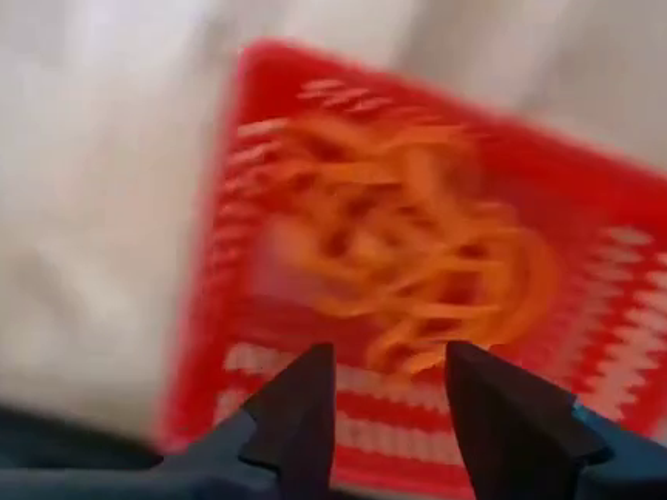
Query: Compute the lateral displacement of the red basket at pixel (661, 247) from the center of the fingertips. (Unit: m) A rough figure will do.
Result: right 0.10
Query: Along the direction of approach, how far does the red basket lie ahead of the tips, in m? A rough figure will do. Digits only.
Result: 0.06
